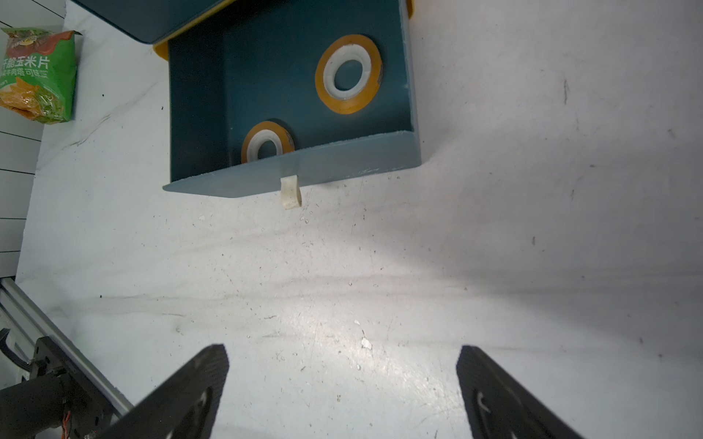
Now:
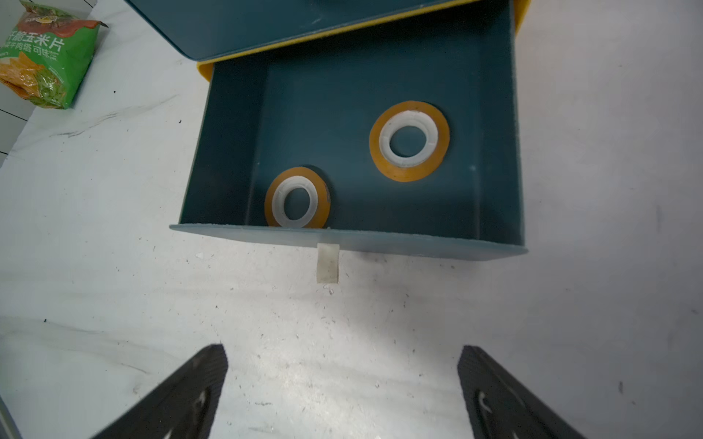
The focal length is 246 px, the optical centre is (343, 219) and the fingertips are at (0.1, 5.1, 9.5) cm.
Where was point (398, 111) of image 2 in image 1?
[335, 48]
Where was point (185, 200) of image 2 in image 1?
[171, 165]
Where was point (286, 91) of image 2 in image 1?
[242, 54]
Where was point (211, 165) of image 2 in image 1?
[186, 134]
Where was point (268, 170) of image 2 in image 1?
[240, 132]
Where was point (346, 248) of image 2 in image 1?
[311, 182]
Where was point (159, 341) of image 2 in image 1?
[186, 291]
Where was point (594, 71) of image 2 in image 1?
out of view
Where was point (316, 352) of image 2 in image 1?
[302, 270]
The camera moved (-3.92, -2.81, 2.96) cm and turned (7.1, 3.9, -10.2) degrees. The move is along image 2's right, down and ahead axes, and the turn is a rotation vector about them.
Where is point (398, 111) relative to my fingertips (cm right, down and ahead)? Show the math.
Same point in image 1: (335, 48)
Lens distortion: small
Without the rotation = (335, 48) rotated by (-7.1, -3.9, 10.2) degrees = (345, 89)
Disparity in x = 345 − 398 = -53 px
Pixels from centre = 345 − 343 = 2 px
Depth = (focal length × move right − pixels from centre × move ahead) / disparity = (246 × (-3.92) − 2 × 2.96) / (-53) = (-964.32 − 5.92) / (-53) = -970.24 / (-53) = 18.3 cm
Right of the camera ≈ 4.1 cm
Down from the camera ≈ -7.5 cm
From the fingertips = (right, down, depth) − fingertips = (4.1, -7.5, 18.3) − (0.1, 5.1, 9.5) = (4.0, -12.6, 8.8) cm
Between the fingers? no
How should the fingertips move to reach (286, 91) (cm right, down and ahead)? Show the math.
Same point in image 1: (242, 54)
Lens distortion: small, but non-square pixels can throw off triangulation
Estimated depth ≈ 22.3 cm
Right of the camera ≈ -5.1 cm
Down from the camera ≈ -10.9 cm
From the fingertips = (right, down, depth) − fingertips = (-5.1, -10.9, 22.3) − (0.1, 5.1, 9.5) = (-5.2, -16.0, 12.8) cm
Between the fingers? no
